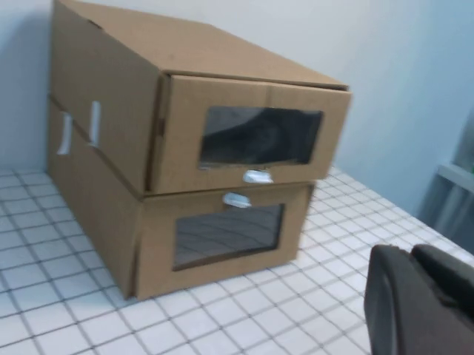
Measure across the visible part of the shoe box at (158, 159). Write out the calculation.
Actual size ≈ 42.8 cm
Endpoints: (47, 139), (314, 188)
Size in the image = √((314 - 47)² + (188 - 139)²) = 271 px
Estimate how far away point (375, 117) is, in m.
1.198
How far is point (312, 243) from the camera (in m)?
0.725
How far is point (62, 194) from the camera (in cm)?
69.3
